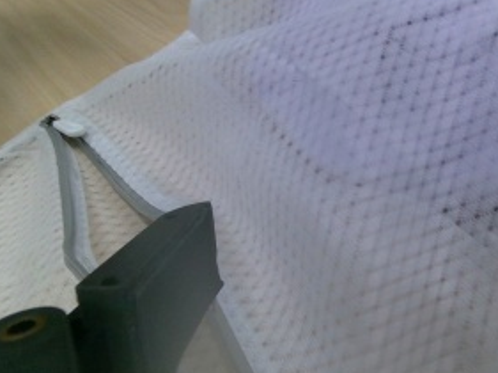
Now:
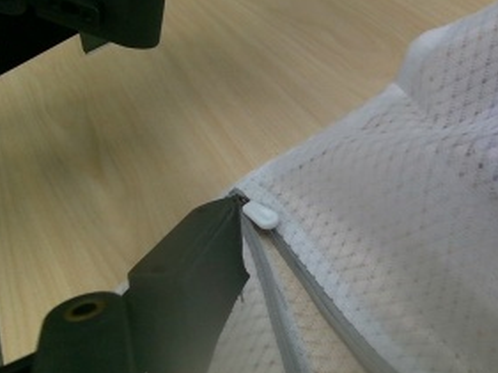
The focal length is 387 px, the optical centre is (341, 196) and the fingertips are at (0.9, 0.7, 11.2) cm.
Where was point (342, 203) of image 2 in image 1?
[144, 118]
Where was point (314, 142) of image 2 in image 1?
[122, 79]
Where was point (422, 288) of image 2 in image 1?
[198, 168]
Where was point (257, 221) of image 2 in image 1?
[64, 130]
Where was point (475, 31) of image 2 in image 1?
out of view
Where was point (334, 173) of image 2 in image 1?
[137, 98]
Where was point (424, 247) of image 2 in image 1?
[202, 141]
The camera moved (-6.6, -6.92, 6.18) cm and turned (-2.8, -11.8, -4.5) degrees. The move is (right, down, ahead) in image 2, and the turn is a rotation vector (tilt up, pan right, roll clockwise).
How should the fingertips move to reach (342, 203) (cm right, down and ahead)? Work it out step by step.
Match in image 1: (144, 118)
Lens distortion: small
With the camera's turn undone = (144, 118) rotated by (2.8, 11.8, 4.5) degrees = (241, 93)
Disparity in y = 93 − 203 = -110 px
Pixels from centre = 93 − 196 = -103 px
Depth = (focal length × move down − pixels from centre × move ahead) / disparity = (387 × (-6.92) − (-103) × 6.18) / (-110) = (-2678.04 − (-636.54)) / (-110) = -2041.5 / (-110) = 18.6 cm
Right of the camera = (x − centre x) × depth / focal length = (342 − 341) × 18.6 / 387 = 0.0 cm
Down from the camera = (y − centre y) × depth / focal length = (203 − 196) × 18.6 / 387 = 0.3 cm
Offset = (right, down, depth) − fingertips = (0.0, 0.3, 18.6) − (0.9, 0.7, 11.2) = (-0.9, -0.4, 7.4) cm
Would closing now pinch that exact spot? no
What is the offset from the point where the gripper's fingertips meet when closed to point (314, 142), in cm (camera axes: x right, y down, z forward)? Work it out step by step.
Match in image 1: (122, 79)
Lens distortion: small
With the camera's turn undone = (122, 79) rotated by (2.8, 11.8, 4.5) degrees = (224, 56)
Disparity in x = 224 − 314 = -90 px
Pixels from centre = 224 − 341 = -117 px
Depth = (focal length × move right − pixels from centre × move ahead) / disparity = (387 × (-6.6) − (-117) × 6.18) / (-90) = (-2554.2 − (-723.06)) / (-90) = -1831.14 / (-90) = 20.3 cm
Right of the camera = (x − centre x) × depth / focal length = (314 − 341) × 20.3 / 387 = -1.4 cm
Down from the camera = (y − centre y) × depth / focal length = (142 − 196) × 20.3 / 387 = -2.8 cm
Offset = (right, down, depth) − fingertips = (-1.4, -2.8, 20.3) − (0.9, 0.7, 11.2) = (-2.3, -3.5, 9.1) cm
Would closing now pinch that exact spot? no
